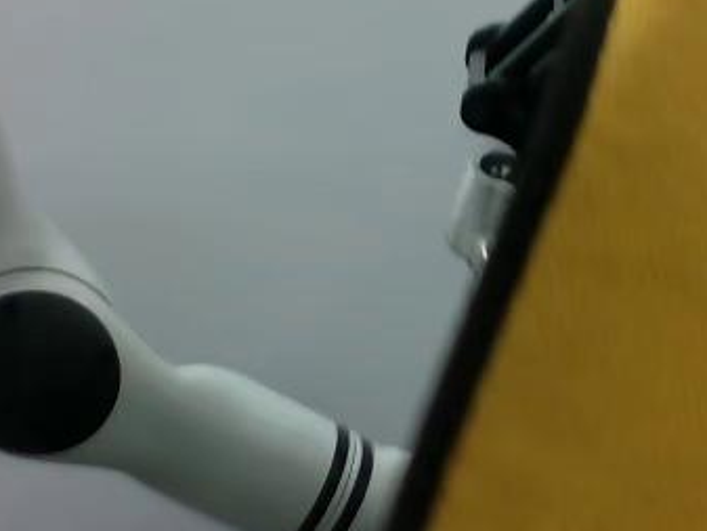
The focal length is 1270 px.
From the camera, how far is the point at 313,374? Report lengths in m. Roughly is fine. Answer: That's 0.77 metres.
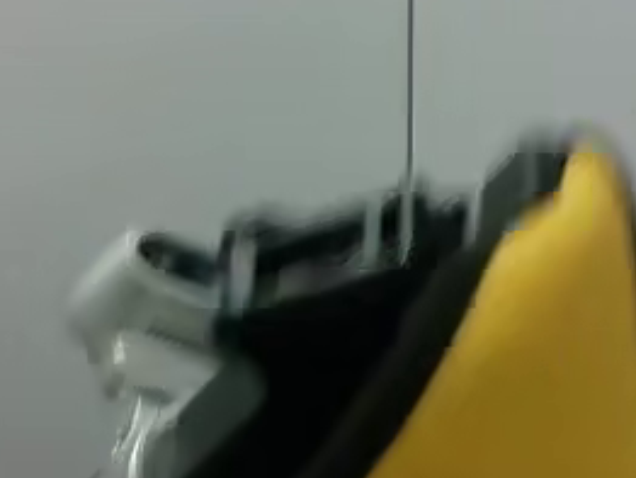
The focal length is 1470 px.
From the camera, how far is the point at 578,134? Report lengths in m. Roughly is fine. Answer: That's 0.74 metres.
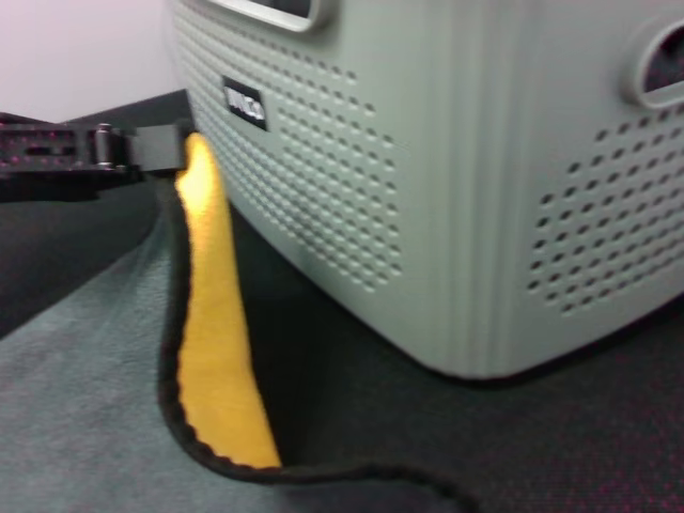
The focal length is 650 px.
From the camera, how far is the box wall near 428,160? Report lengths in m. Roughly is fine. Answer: That's 0.23 metres.
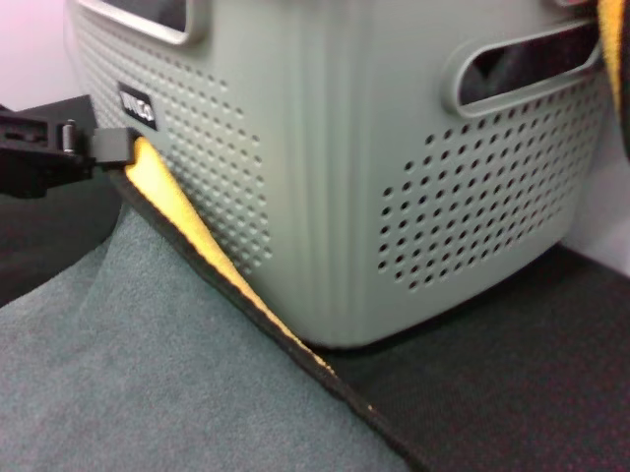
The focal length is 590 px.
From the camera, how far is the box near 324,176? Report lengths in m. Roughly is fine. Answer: That's 0.25 metres.
